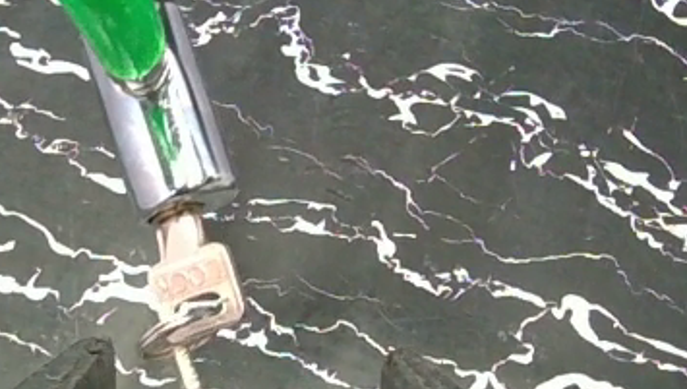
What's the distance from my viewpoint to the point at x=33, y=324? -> 37.9 cm
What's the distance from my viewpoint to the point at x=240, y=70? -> 46.3 cm
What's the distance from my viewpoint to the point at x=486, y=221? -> 43.9 cm
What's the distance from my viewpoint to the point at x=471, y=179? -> 45.0 cm
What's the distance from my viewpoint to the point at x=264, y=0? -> 48.9 cm
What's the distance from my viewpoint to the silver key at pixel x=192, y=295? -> 15.4 cm
